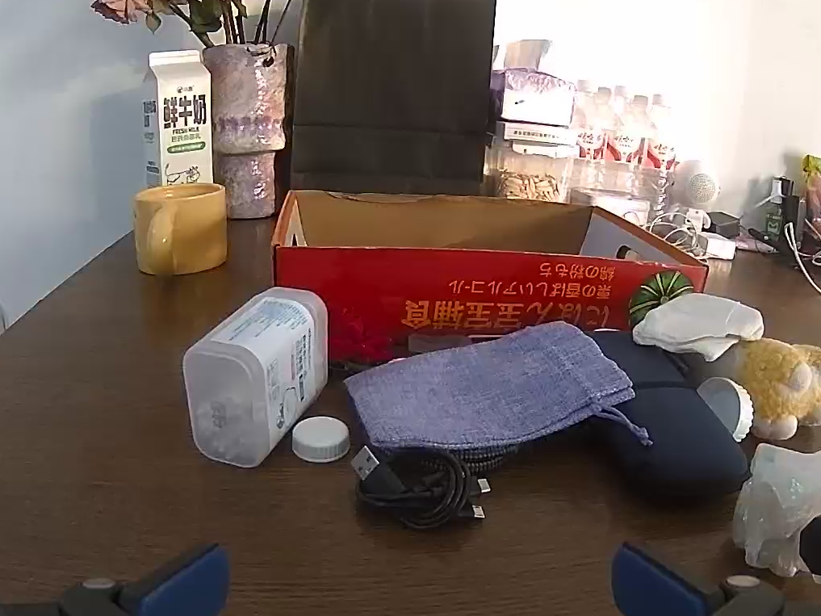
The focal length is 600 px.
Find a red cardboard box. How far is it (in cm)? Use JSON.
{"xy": [395, 266], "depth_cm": 38.7}
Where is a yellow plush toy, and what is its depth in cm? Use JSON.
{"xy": [790, 382], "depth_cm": 30.9}
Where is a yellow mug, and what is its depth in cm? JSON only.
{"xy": [181, 222], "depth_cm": 51.3}
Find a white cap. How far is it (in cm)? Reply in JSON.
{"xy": [320, 440], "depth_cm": 29.3}
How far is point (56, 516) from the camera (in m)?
0.239
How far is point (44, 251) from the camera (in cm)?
84.8
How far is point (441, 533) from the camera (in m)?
0.255
